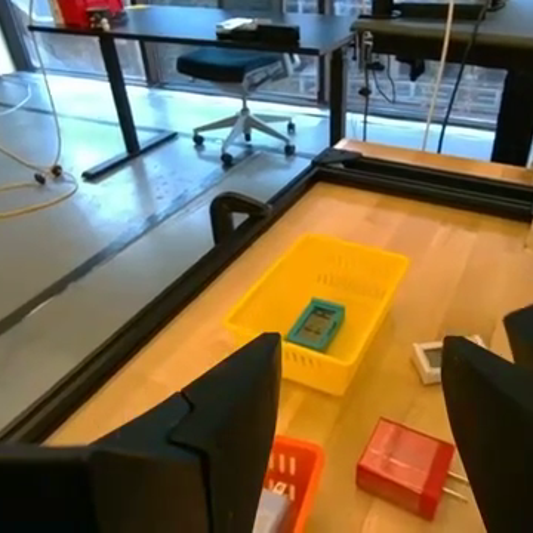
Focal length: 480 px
Set the gripper width for the red block @ (x=404, y=461): how wide is it? Answer in centimetres.
5.3cm.
Is the orange bin @ (x=296, y=459) nearer to the camera than the yellow bin @ (x=345, y=273), or the other way round?
The orange bin.
distance from camera to the red block @ (x=404, y=461)? Answer in centimetres.
31.7cm.
